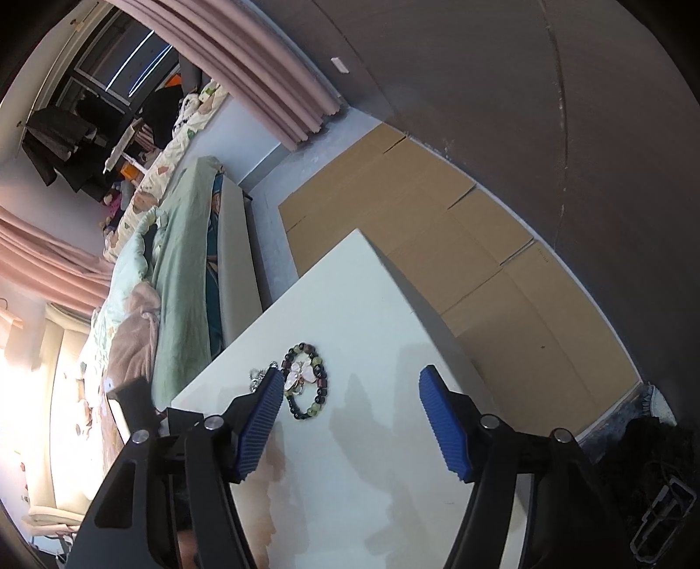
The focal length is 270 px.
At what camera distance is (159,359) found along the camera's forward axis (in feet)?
1.655

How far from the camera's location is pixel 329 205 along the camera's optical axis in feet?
3.524

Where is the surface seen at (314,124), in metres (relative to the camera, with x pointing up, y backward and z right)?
(1.003, -1.305, -0.202)

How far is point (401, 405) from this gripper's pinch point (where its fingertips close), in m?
0.083

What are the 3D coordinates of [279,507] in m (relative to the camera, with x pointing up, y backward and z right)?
(-0.216, -0.210, -0.073)

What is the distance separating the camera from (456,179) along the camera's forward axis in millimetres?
771

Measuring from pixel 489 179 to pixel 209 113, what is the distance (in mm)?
1485

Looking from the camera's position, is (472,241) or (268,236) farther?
(268,236)

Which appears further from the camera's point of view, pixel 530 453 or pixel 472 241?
pixel 472 241

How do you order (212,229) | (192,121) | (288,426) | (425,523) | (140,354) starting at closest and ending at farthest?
(425,523), (288,426), (140,354), (212,229), (192,121)

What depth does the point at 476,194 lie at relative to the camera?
711 millimetres

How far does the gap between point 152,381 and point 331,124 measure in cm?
160.0

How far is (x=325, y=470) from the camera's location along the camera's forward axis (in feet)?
0.666

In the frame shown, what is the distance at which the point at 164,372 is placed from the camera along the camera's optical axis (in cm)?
46.7

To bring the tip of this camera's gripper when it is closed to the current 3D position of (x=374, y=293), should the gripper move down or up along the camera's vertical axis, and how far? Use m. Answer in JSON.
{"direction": "up", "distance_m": 0.042}

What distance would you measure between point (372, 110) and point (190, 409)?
138.7 centimetres

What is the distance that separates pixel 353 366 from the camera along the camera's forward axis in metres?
0.225

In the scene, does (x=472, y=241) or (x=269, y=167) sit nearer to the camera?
(x=472, y=241)

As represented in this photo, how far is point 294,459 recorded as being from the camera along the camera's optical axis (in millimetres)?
223

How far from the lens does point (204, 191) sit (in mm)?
1024

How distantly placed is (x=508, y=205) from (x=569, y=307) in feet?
1.096

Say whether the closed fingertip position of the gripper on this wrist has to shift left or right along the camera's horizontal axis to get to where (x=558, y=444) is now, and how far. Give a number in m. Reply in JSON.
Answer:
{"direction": "right", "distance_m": 0.061}

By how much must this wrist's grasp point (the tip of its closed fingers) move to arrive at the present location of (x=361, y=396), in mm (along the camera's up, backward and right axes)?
(-43, -82, 9)

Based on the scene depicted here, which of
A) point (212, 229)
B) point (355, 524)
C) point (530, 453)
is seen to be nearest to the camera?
point (530, 453)

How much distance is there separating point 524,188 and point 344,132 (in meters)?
1.106

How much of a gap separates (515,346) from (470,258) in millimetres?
261

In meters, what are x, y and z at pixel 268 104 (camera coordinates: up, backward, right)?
(1.031, -1.104, -0.429)
